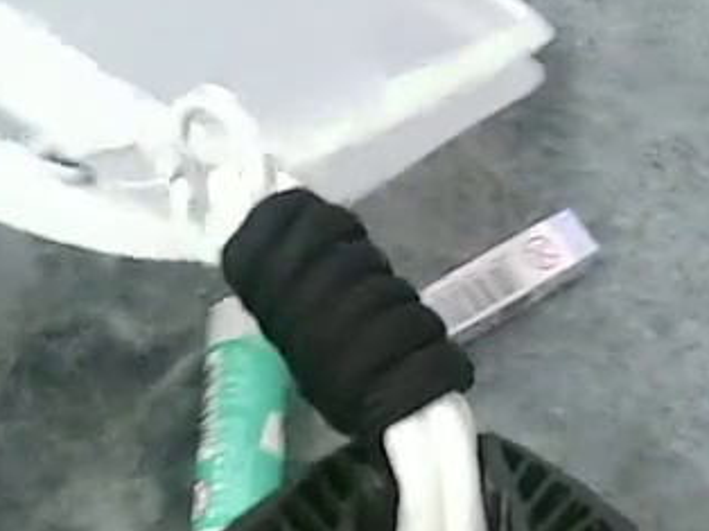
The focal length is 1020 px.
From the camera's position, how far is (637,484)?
0.255m

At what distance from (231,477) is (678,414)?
11.7 centimetres

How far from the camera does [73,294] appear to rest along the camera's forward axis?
0.929 feet

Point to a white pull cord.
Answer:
(342, 319)

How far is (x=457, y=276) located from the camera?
282mm

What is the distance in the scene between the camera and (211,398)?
0.261 m

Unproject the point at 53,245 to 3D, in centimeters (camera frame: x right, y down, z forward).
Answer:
(-8.0, -0.5, 29.1)

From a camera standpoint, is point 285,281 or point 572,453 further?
point 572,453

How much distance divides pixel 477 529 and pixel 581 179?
0.637 ft

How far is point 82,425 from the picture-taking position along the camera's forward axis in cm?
26.5

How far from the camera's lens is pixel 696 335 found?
0.275 m

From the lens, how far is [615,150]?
30.7 cm

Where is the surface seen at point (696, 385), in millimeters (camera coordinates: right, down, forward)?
(93, 33, 268)

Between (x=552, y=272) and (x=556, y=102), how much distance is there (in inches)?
2.45

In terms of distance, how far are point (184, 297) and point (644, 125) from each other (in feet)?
0.486

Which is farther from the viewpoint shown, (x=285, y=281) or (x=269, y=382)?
(x=269, y=382)

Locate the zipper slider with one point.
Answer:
(213, 143)

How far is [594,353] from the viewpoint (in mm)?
273

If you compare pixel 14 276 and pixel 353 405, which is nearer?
pixel 353 405
